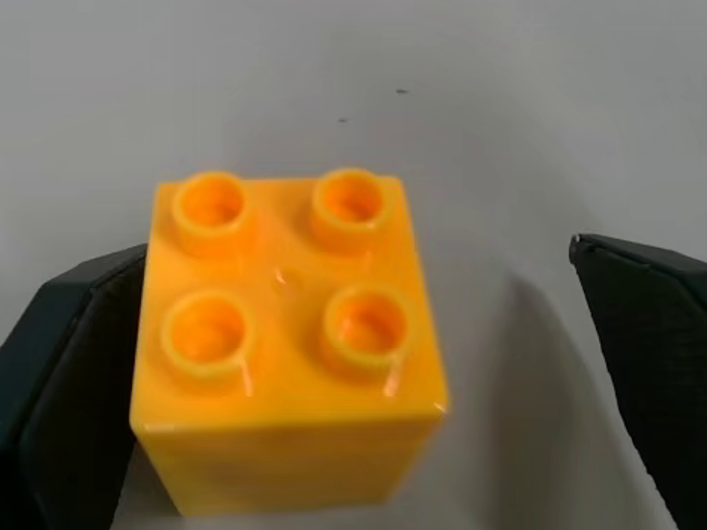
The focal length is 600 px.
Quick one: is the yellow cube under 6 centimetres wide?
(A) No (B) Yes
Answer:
B
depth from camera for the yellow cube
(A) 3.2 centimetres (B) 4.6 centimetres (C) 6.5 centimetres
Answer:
C
